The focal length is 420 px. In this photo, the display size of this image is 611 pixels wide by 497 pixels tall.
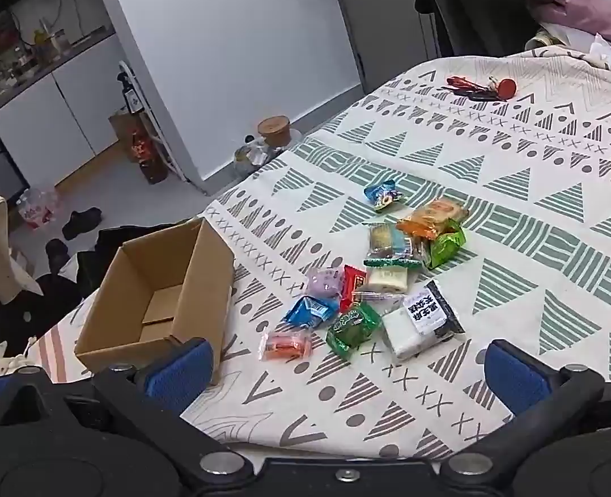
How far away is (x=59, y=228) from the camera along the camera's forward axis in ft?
6.688

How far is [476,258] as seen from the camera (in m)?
0.446

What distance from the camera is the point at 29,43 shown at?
2.157 metres

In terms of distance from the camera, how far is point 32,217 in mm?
2102

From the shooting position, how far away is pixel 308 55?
1.723 meters

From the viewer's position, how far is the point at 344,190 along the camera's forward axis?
644mm

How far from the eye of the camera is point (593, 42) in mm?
687

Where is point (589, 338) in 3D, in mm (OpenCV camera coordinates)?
(264, 87, 327)

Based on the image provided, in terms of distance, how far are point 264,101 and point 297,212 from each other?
121.5 centimetres

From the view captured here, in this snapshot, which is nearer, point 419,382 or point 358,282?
point 419,382

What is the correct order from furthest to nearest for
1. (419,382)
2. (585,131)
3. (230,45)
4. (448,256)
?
(230,45) → (585,131) → (448,256) → (419,382)

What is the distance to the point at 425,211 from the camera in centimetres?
47.2

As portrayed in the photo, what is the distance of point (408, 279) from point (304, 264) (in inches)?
5.79

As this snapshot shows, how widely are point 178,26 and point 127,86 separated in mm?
433

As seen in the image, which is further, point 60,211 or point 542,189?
point 60,211

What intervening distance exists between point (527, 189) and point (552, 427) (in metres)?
0.509

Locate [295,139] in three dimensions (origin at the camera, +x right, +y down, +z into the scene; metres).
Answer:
(-0.047, -0.444, 1.692)

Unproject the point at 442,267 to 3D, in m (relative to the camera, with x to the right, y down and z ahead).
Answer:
(0.154, 0.022, 0.459)

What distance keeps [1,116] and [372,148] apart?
2401 mm

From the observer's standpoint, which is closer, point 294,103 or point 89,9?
point 294,103

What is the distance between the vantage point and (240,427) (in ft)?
1.204

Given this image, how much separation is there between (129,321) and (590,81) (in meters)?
0.875

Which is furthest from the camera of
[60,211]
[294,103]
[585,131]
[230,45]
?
[60,211]
